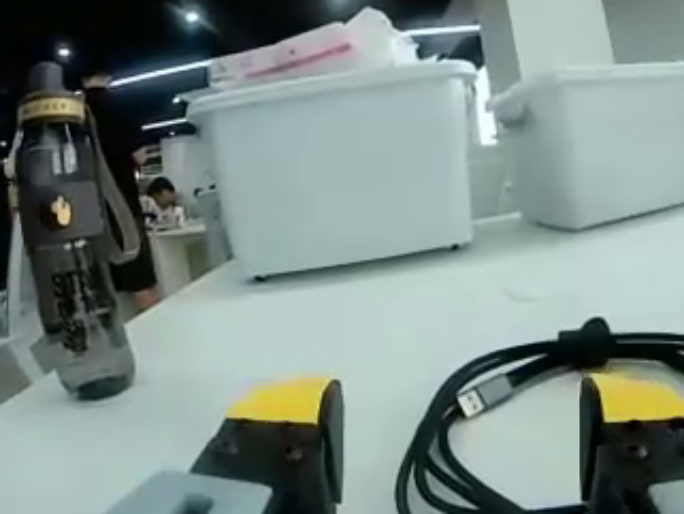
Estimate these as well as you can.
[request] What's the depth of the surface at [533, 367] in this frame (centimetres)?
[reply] That's 22.5cm.
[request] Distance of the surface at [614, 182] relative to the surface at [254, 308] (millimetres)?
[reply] About 526mm, straight-line.
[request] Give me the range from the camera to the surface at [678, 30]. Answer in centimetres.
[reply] The surface at [678, 30] sits about 239.7cm away.
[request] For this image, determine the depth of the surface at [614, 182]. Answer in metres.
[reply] 0.564m.
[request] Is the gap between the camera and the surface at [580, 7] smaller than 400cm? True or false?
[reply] True
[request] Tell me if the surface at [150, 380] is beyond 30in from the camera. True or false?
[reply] False
